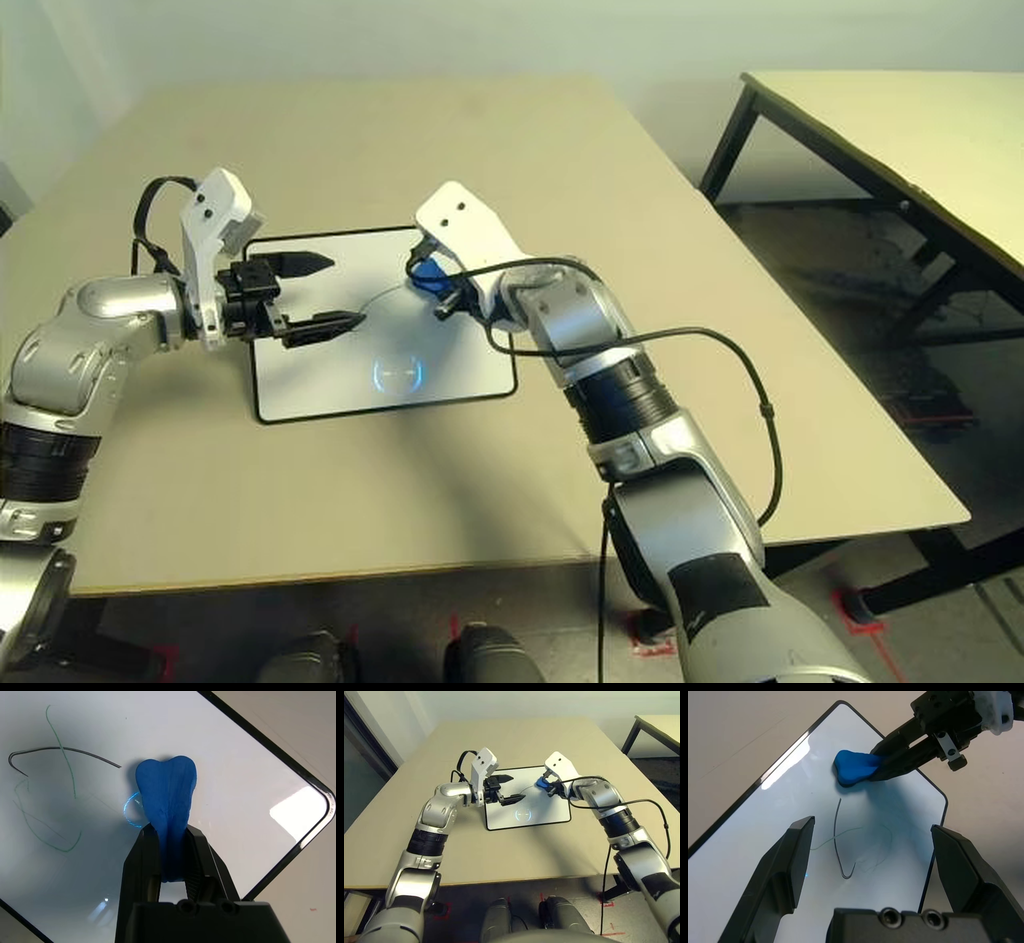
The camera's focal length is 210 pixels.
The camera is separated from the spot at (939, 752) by 8.0 inches.
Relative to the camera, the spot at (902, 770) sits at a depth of 9.1 inches.
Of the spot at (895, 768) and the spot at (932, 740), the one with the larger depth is the spot at (895, 768).
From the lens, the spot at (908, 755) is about 8.5 inches away.
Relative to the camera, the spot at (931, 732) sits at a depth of 7.8 inches.
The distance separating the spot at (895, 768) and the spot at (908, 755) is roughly 0.8 inches.
